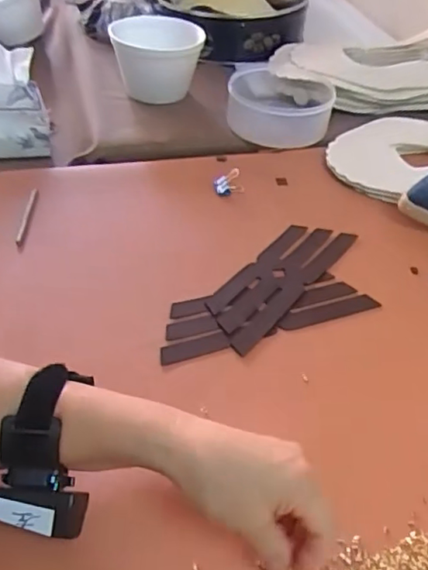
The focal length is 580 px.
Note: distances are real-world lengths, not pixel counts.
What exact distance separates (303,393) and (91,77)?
622 mm

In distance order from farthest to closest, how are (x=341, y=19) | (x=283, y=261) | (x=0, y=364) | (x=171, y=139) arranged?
1. (x=341, y=19)
2. (x=171, y=139)
3. (x=283, y=261)
4. (x=0, y=364)

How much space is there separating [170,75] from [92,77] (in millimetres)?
153

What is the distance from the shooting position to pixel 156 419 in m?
0.34

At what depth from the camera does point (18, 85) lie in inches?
30.64

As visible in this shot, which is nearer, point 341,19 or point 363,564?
point 363,564

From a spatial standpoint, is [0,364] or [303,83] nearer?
[0,364]

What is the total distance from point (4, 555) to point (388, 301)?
40.3 cm

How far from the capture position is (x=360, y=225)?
0.66m

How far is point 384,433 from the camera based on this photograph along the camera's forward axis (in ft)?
1.50

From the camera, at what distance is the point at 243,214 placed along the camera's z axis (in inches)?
26.14

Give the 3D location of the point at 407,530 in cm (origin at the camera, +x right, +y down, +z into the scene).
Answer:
(13.7, 17.4, 39.6)

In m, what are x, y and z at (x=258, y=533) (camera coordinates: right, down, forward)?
(0.026, 0.145, 0.327)

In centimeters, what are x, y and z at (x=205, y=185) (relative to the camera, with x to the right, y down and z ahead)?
(-1.0, -11.7, 70.0)

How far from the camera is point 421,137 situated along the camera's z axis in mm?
782

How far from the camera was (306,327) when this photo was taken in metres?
0.54

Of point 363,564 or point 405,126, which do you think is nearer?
point 363,564

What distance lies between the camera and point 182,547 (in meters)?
0.38

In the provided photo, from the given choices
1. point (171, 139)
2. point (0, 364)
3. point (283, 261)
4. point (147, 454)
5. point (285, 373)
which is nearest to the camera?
point (147, 454)

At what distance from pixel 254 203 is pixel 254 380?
0.26m

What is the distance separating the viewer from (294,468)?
1.087ft

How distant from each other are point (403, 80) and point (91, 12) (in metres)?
0.51

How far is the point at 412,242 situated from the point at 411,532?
34.1 centimetres
